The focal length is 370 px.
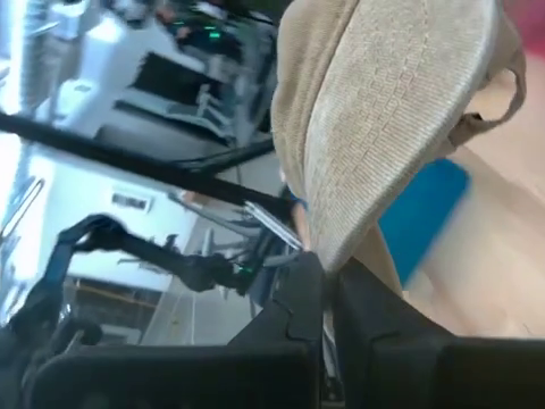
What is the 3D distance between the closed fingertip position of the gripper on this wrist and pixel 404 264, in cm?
36.5

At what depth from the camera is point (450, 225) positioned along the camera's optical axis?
1.371 ft

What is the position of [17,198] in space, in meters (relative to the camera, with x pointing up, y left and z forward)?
(0.080, 3.300, 4.885)

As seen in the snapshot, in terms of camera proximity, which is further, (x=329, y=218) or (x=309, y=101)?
(x=309, y=101)

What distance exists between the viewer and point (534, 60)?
37.8 centimetres

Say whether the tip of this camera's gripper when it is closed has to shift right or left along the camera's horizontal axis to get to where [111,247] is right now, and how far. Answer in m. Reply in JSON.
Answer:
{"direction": "left", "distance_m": 0.372}

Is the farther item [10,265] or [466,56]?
[10,265]

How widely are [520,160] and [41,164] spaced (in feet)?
18.80

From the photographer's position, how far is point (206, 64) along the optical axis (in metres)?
4.49

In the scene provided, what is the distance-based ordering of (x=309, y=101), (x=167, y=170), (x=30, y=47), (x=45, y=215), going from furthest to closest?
(x=45, y=215) > (x=30, y=47) > (x=167, y=170) > (x=309, y=101)

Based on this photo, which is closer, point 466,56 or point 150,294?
point 466,56

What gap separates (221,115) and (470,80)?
4466 millimetres

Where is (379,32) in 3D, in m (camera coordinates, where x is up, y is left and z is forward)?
(0.050, -0.032, 0.107)

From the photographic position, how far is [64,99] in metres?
4.78

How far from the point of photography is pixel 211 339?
12.858 ft

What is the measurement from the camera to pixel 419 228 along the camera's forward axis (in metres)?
0.45

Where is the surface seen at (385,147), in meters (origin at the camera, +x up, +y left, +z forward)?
(0.015, -0.029, 0.093)

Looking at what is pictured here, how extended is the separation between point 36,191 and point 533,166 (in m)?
5.72

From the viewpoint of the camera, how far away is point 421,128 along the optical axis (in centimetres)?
8.7

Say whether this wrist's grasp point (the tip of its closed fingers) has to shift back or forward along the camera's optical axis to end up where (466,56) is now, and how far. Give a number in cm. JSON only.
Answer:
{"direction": "back", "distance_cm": 2.4}

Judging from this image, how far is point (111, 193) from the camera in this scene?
533.8 cm

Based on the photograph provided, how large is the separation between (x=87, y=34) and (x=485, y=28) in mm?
5319

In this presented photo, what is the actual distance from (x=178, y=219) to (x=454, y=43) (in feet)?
18.74

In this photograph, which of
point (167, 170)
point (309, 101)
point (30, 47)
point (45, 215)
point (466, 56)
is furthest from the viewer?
point (45, 215)

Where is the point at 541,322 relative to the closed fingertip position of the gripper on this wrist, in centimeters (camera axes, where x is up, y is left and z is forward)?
(-8.1, -21.3, 19.2)

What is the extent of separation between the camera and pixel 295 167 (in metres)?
0.13
